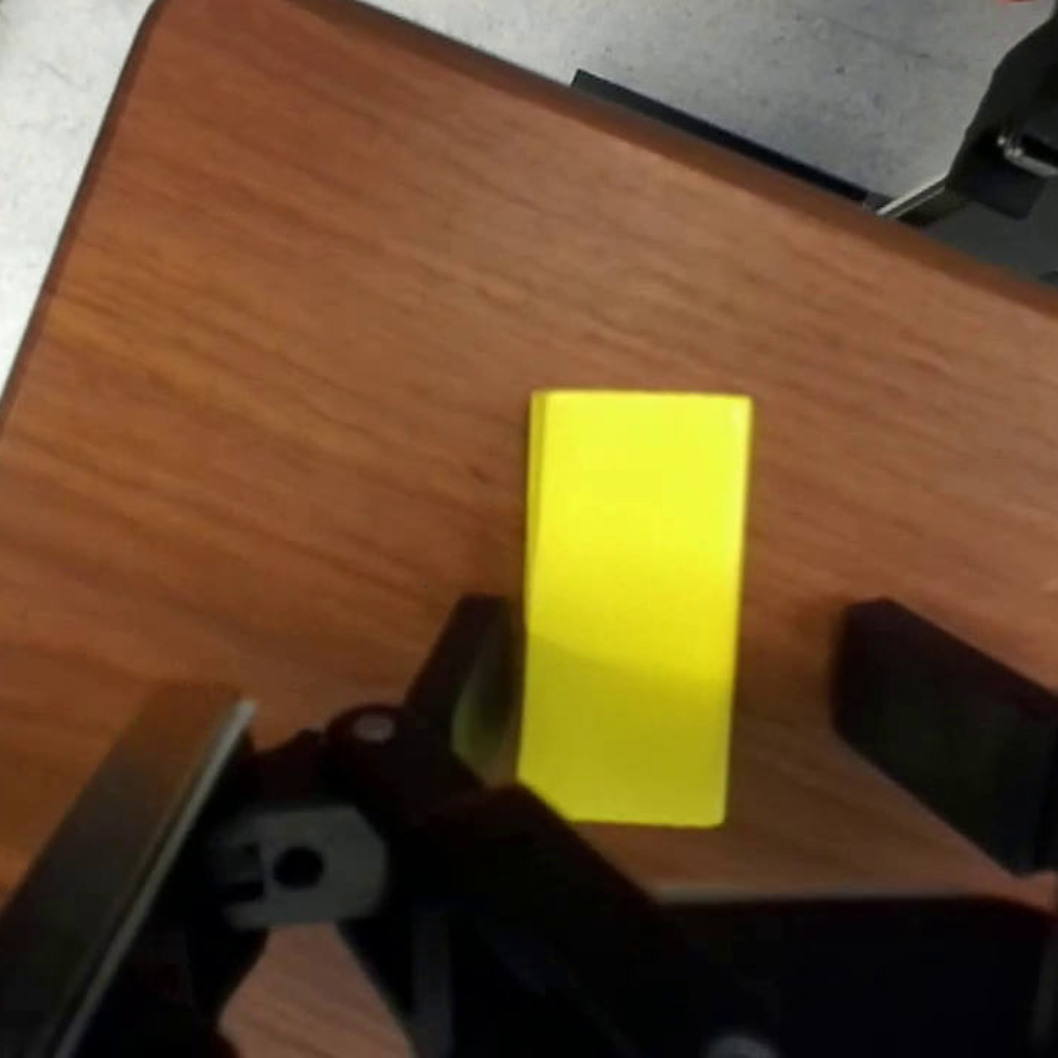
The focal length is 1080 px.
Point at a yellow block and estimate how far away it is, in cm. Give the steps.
Position in the image: (638, 453)
Opposite edges: (622, 821), (642, 392)
Size in pixels = √((642 − 622)² + (821 − 392)²) = 429 px
Actual size ≈ 5.9 cm
Distance = focal length × actual size ÷ size in pixels = 1080 × 5.9 ÷ 429 = 14.9 cm
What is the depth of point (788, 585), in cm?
15.9
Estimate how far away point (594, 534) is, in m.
0.15
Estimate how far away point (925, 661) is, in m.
0.14
